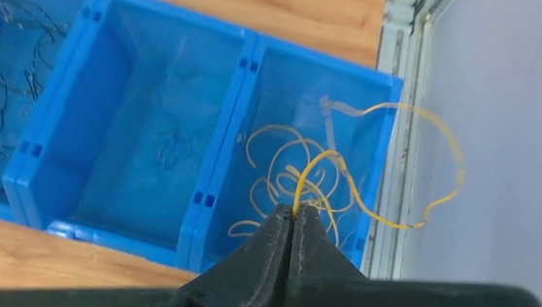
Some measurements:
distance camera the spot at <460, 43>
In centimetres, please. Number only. 48.8
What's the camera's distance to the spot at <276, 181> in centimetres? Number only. 49.3
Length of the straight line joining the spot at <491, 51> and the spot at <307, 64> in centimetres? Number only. 19.0
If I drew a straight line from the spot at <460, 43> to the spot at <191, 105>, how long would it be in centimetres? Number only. 33.2
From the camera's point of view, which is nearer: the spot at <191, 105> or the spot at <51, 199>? spot at <51, 199>
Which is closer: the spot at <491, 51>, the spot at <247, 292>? spot at <247, 292>
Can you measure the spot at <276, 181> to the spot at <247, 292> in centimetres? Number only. 41.9
